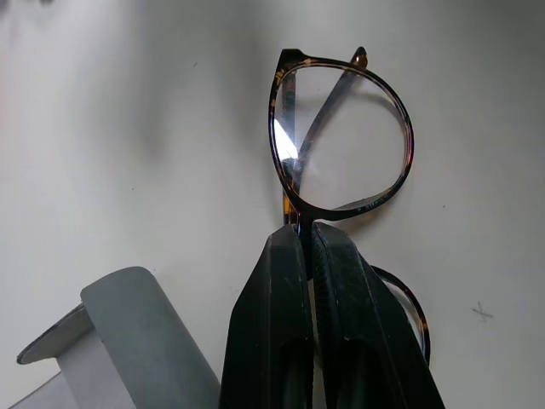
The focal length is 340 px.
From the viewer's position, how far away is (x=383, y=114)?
0.371 feet

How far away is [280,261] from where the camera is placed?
0.252ft

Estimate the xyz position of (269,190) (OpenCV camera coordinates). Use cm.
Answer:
(-0.2, -0.6, 12.7)

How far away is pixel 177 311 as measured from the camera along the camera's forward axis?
0.453 feet

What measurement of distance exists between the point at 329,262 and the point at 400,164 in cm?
5.2

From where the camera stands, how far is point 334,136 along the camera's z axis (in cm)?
11.9

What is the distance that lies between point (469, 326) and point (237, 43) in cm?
13.3

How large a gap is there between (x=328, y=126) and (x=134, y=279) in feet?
0.285

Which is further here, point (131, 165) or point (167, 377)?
point (131, 165)

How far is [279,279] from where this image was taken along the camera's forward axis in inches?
2.81

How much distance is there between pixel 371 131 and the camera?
4.49 inches

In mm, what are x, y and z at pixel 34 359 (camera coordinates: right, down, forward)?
(-98, 62, 136)

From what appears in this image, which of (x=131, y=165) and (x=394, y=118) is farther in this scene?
(x=131, y=165)

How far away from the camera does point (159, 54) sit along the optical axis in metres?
0.159

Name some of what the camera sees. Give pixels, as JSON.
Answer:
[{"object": "glasses", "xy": [341, 135]}]

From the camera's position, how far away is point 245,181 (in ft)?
0.430

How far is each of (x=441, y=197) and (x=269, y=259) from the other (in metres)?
0.060

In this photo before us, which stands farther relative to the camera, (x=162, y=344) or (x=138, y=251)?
(x=138, y=251)
